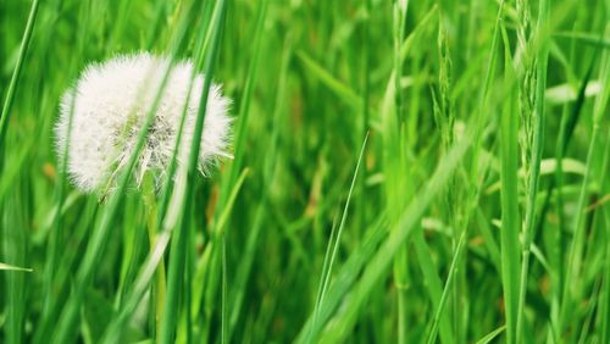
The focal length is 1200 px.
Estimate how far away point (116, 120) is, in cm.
29.5
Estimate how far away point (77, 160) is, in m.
0.302
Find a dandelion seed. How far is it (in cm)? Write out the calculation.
Position in the image: (126, 115)
Opposite edges: (55, 132), (229, 103)
Size in pixels = sqrt((229 - 55)^2 + (132 - 103)^2) = 176 px
True size ≈ 4.4 cm
Depth = focal length * true size / size in pixels = 1200 * 4.4 / 176 = 30.0 cm
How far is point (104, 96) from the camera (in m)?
0.300
